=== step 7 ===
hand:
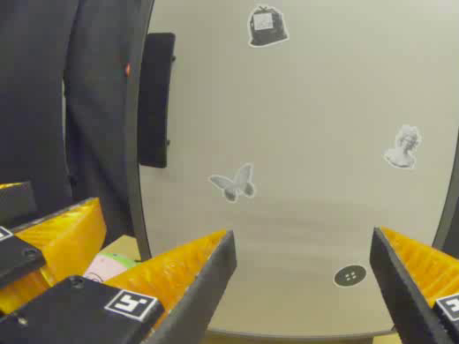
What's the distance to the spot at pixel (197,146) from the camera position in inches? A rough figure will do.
11
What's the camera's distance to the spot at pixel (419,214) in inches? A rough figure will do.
10
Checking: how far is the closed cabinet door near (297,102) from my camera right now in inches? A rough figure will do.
10
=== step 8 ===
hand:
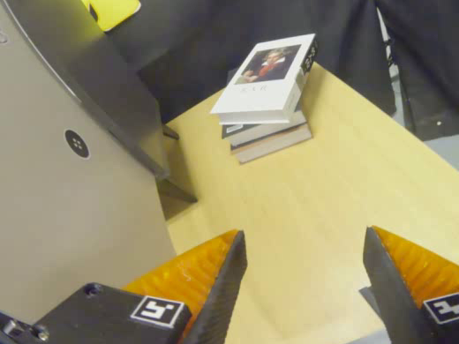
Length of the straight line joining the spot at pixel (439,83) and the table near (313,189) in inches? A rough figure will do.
32
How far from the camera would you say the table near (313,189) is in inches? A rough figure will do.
16
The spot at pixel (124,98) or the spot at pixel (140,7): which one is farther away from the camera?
spot at pixel (140,7)
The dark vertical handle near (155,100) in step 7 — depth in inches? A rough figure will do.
10
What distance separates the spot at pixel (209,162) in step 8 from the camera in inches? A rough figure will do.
23
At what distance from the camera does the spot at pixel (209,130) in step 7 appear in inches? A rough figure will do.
11
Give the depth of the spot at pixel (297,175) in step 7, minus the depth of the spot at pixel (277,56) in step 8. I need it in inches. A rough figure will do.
-9
